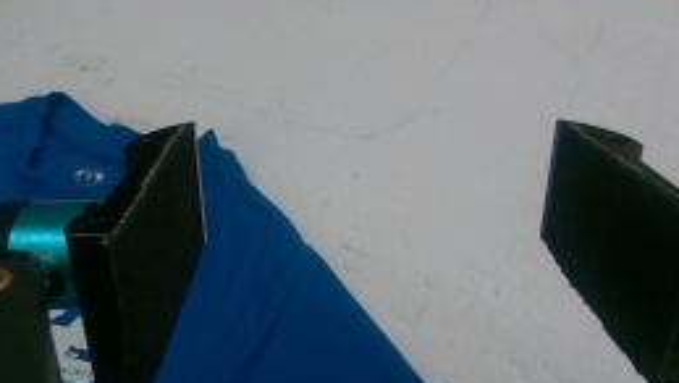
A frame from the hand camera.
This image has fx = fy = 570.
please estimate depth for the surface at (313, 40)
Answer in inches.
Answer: 14.5 in
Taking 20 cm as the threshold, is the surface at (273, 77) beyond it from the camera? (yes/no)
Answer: Yes
